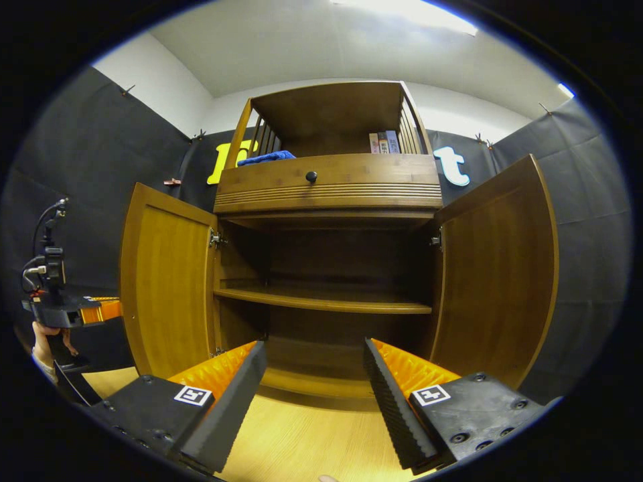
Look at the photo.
**Question:** What's the depth to the shoe cabinet at x=325, y=267, in m? Reply in plain English.
**Answer:** Seen from the camera, the shoe cabinet at x=325, y=267 lies at a depth of 0.810 m.

**Question:** The spot at x=478, y=161 or the spot at x=271, y=311, farther from camera? Reply in plain English.
**Answer:** Comparing the spot at x=478, y=161 with the spot at x=271, y=311, the object at greater depth is the spot at x=478, y=161.

**Question:** Pick the nearer of the spot at x=234, y=323 and the spot at x=493, y=306. Reply in plain English.
**Answer:** Between the spot at x=234, y=323 and the spot at x=493, y=306, the lens is nearest to the spot at x=493, y=306.

**Question:** Work out how far the shoe cabinet at x=325, y=267 is from the spot at x=157, y=353. [m] Reply in plain English.
**Answer:** The direct distance between the shoe cabinet at x=325, y=267 and the spot at x=157, y=353 works out to 0.645 m.

